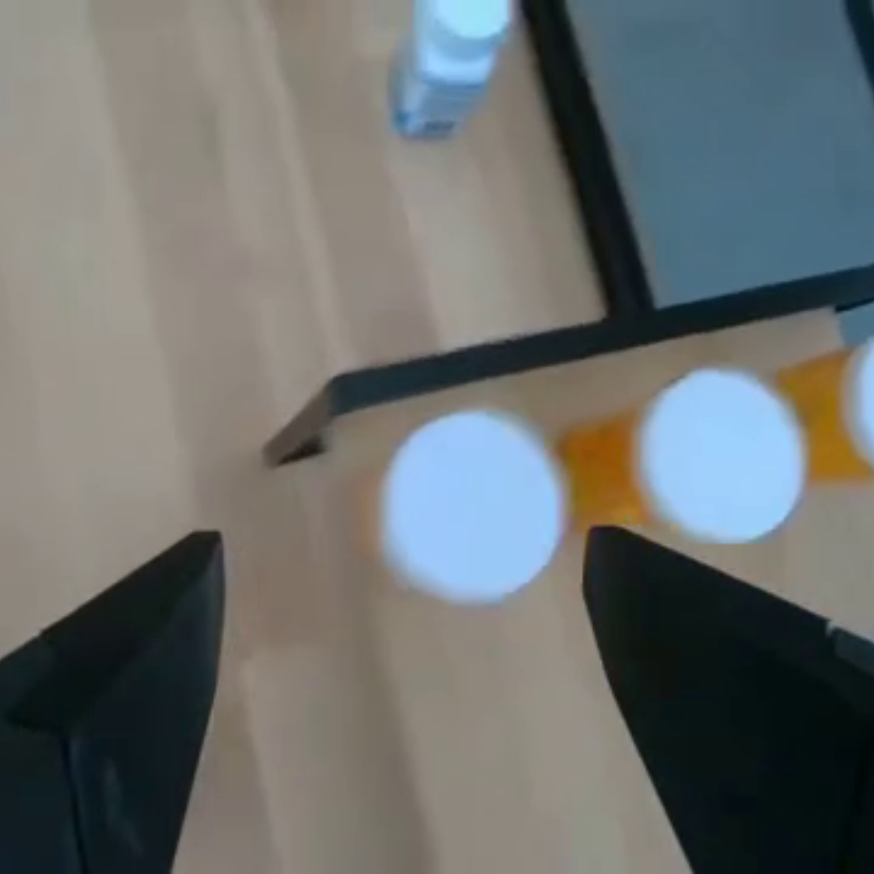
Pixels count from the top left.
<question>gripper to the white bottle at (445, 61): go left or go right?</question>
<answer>right</answer>
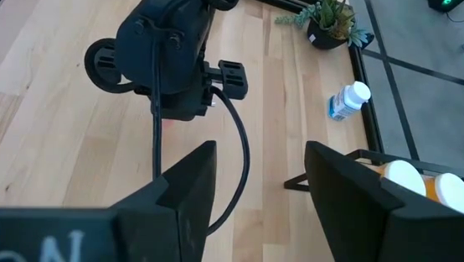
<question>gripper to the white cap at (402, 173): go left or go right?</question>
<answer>right</answer>
